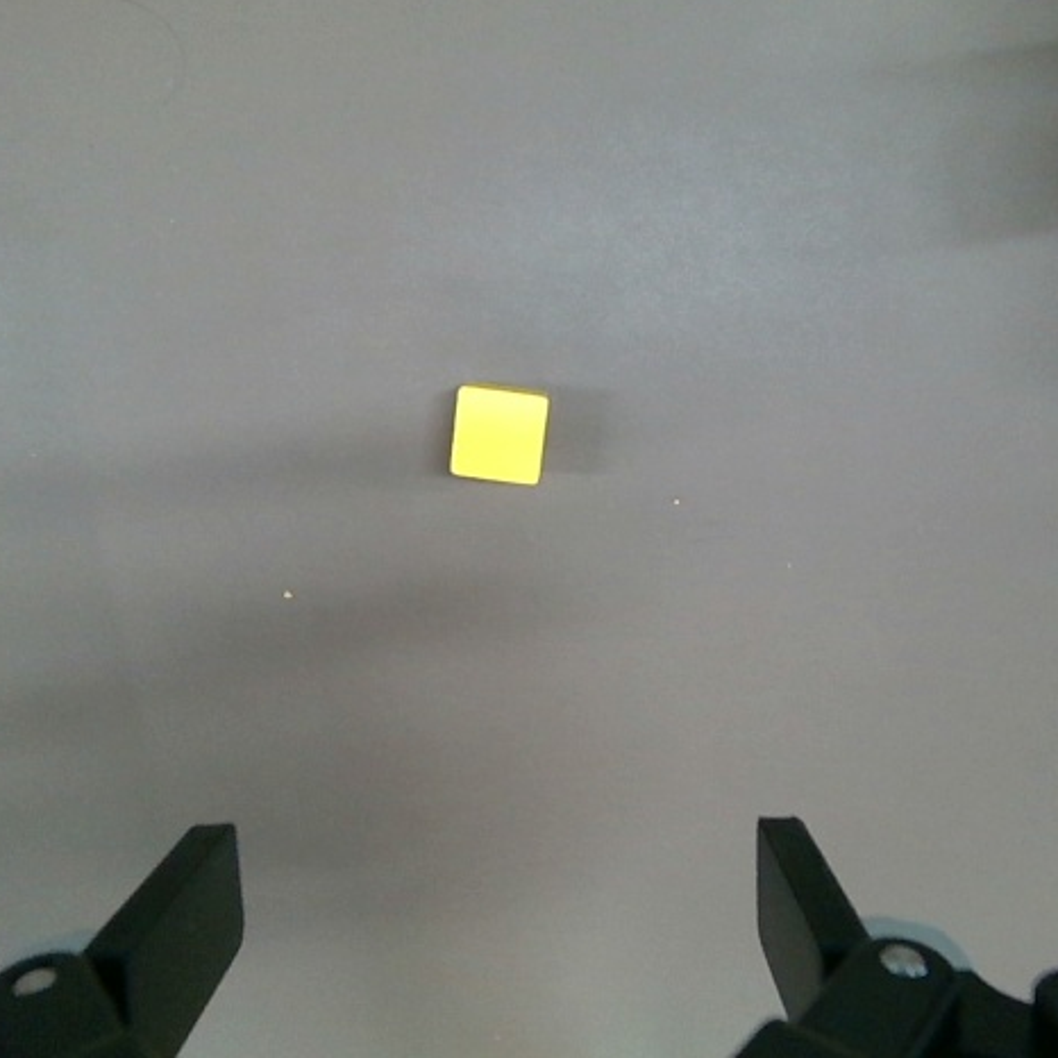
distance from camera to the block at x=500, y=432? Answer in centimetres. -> 47.8 cm, roughly.
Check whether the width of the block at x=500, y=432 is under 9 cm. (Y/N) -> Y
